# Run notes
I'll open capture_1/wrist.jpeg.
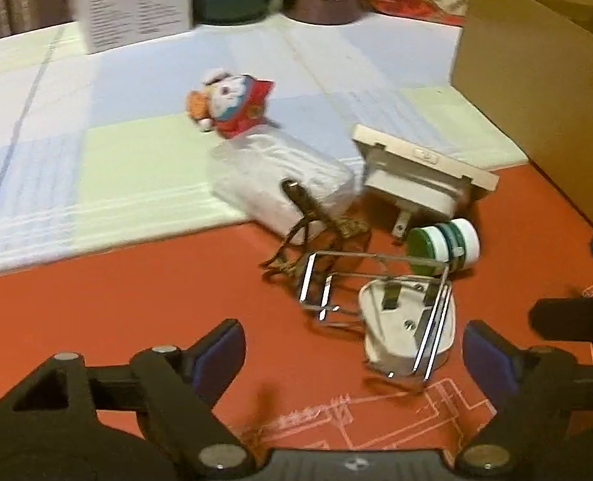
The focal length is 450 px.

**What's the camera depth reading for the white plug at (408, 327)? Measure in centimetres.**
approximately 21.5cm

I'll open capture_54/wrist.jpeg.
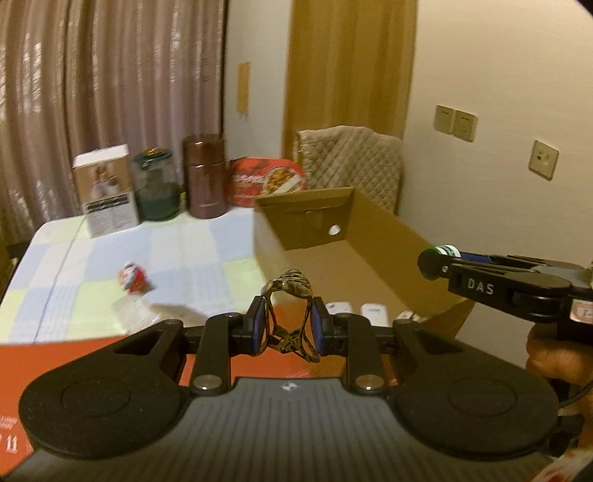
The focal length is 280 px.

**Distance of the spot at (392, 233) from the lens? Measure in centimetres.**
approximately 46.3cm

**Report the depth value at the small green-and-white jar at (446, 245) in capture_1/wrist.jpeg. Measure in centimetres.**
approximately 24.4cm

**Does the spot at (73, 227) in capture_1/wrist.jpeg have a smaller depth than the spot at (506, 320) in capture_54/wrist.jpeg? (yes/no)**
yes

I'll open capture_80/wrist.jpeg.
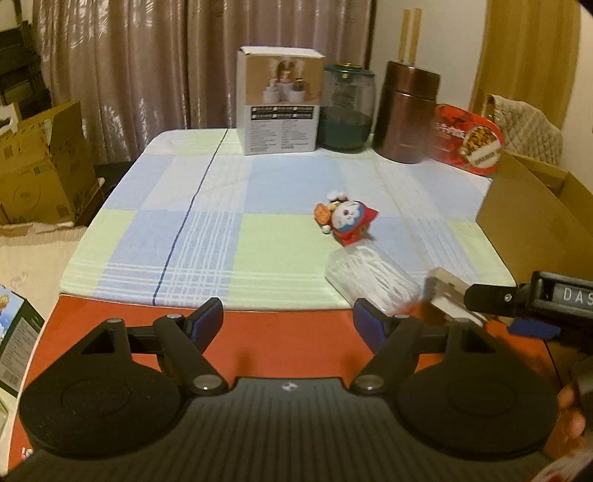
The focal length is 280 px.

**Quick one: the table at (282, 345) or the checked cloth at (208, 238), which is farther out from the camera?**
the checked cloth

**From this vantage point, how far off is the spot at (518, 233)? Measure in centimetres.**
approximately 27.6cm

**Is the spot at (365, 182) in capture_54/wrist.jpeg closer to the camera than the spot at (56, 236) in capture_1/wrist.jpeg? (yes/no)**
no

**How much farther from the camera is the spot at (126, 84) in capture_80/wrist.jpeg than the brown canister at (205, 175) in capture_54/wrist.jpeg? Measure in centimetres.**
49.1cm

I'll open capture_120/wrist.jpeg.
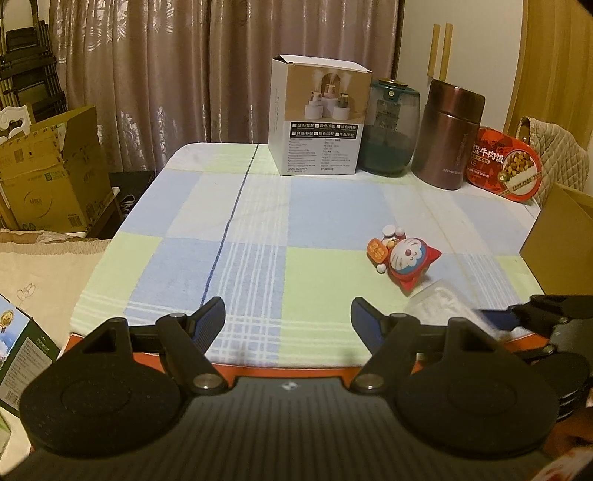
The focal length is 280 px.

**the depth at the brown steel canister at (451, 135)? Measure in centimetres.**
approximately 40.4cm

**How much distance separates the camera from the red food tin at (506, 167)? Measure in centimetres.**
approximately 43.9cm

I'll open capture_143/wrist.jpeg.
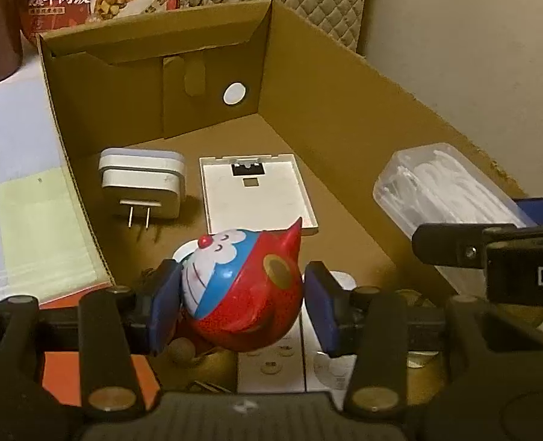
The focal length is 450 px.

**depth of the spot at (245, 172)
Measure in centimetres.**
approximately 39.9cm

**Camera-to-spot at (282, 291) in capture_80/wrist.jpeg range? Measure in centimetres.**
approximately 26.4cm

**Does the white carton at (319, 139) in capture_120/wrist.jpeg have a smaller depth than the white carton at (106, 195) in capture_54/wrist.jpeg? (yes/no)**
yes

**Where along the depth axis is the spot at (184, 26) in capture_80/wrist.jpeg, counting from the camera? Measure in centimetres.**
approximately 94.9cm

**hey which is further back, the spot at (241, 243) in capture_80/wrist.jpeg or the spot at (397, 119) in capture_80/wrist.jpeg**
the spot at (397, 119) in capture_80/wrist.jpeg

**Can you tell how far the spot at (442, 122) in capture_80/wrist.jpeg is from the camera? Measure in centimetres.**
approximately 49.7cm

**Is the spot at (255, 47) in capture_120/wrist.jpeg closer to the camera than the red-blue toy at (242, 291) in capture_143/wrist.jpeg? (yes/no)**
no

